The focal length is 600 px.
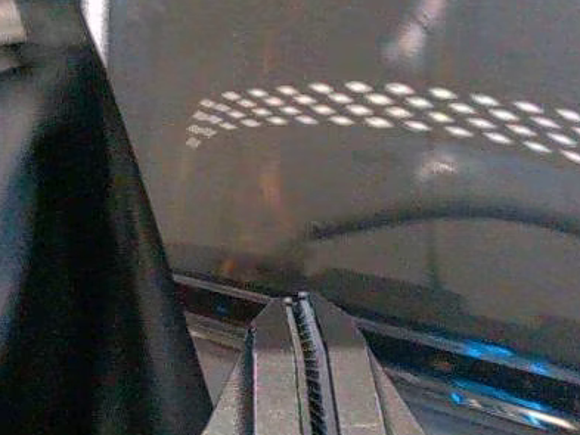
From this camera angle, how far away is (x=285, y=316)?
0.10 metres

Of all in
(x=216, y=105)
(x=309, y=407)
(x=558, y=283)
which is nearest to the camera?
(x=309, y=407)

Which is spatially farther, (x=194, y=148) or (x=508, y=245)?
(x=194, y=148)

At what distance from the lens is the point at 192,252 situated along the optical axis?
1.387 ft

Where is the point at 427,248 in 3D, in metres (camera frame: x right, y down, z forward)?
(0.080, 0.018, 0.354)

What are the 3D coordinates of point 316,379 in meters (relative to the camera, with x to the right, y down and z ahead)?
(0.004, 0.023, 0.083)

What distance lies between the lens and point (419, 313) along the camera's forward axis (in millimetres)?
362

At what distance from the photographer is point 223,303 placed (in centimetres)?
39.3

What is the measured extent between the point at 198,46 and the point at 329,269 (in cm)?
17.2

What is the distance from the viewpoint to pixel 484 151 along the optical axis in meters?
0.33

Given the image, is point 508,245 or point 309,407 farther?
point 508,245

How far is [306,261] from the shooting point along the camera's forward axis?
39.0 cm

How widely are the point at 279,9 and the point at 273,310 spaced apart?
0.981 ft

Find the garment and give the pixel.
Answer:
(78, 333)

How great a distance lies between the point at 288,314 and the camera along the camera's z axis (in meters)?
0.10

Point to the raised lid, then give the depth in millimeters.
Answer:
(425, 185), 348 millimeters

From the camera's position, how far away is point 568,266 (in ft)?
1.05

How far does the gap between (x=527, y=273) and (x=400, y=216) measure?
7.5 cm

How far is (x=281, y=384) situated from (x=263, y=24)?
0.32m
